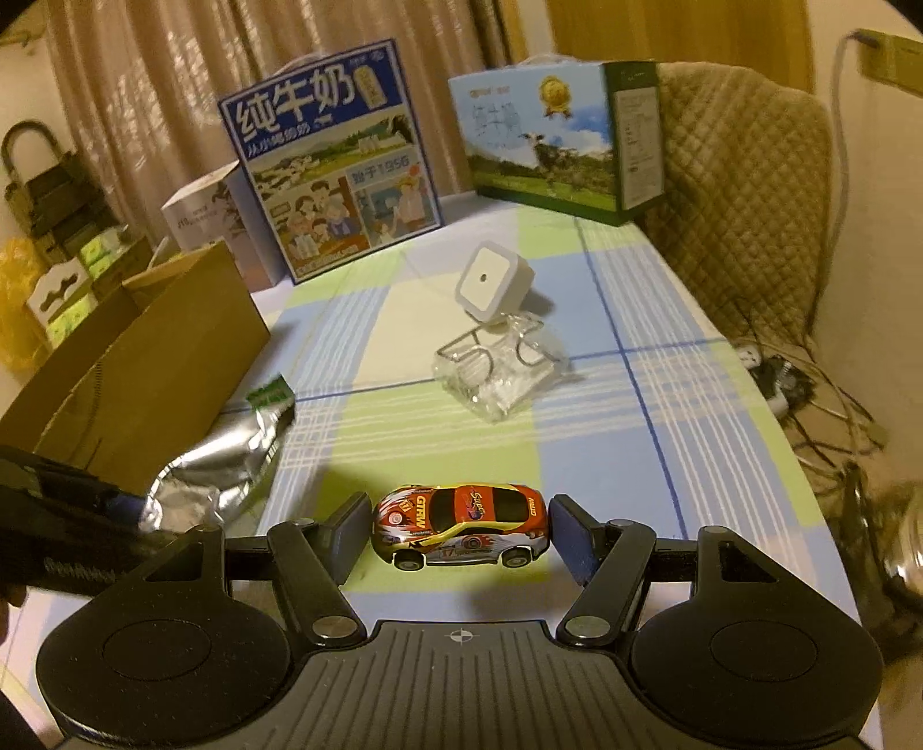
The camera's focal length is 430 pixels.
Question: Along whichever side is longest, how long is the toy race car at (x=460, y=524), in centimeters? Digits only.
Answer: 5.4

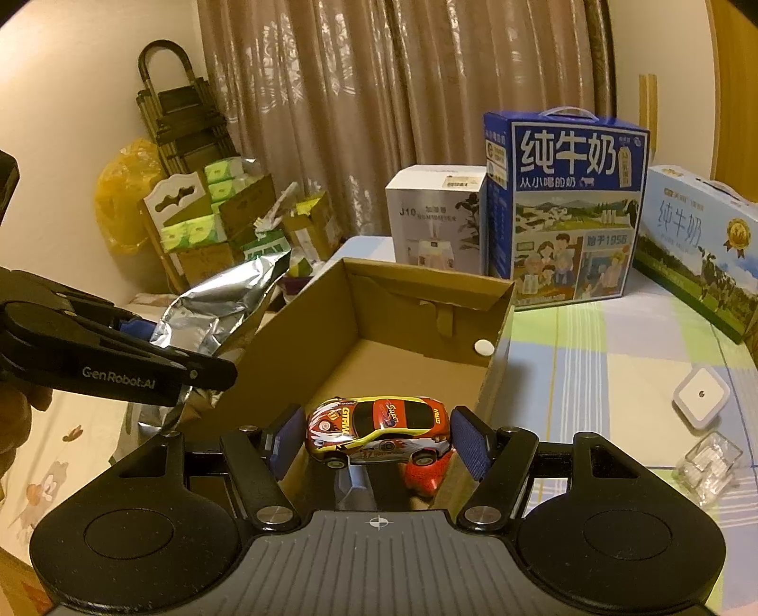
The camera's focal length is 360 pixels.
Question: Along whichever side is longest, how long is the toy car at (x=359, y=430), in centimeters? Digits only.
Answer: 5.4

